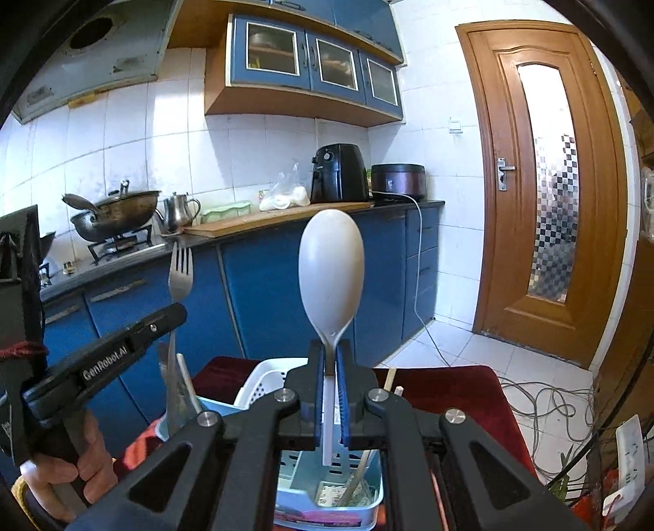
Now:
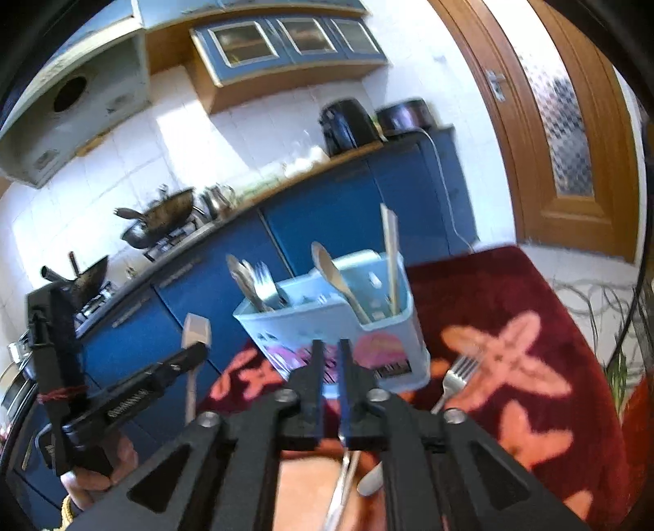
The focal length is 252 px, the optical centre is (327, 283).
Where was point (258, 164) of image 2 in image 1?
[235, 184]
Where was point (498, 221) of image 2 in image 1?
[459, 307]
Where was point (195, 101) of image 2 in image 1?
[200, 93]
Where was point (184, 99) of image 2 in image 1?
[191, 87]
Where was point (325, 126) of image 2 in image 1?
[317, 166]
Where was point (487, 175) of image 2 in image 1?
[463, 259]
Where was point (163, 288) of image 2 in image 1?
[94, 302]
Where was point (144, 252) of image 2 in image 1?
[89, 244]
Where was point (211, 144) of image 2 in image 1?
[196, 146]
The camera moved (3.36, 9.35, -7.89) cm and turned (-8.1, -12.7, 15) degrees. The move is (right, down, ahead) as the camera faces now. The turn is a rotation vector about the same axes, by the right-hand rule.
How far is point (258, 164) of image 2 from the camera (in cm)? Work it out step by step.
In image 1: (235, 184)
Lens distortion: too large to triangulate
Depth ≈ 113.8 cm
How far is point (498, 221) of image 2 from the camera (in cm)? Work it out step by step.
In image 1: (459, 307)
Lens distortion: too large to triangulate
Depth ≈ 127.1 cm
